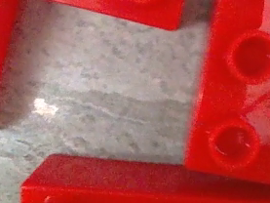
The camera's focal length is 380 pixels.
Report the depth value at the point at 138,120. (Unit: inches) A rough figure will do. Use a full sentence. From the viewpoint of this photo, the point at 138,120 is 4 in away.
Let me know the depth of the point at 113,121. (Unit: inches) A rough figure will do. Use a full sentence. The distance between the lens and the point at 113,121 is 4 in.
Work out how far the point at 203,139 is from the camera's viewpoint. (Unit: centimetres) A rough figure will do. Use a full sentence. The estimated depth of the point at 203,139 from the camera is 7 cm.
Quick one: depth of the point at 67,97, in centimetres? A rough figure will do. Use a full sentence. Relative to the camera, the point at 67,97 sits at a depth of 9 cm.
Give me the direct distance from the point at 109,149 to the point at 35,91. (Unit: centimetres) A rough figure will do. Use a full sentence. Going straight from the point at 109,149 to the point at 35,91 covers 2 cm.
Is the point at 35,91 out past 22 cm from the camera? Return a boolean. False
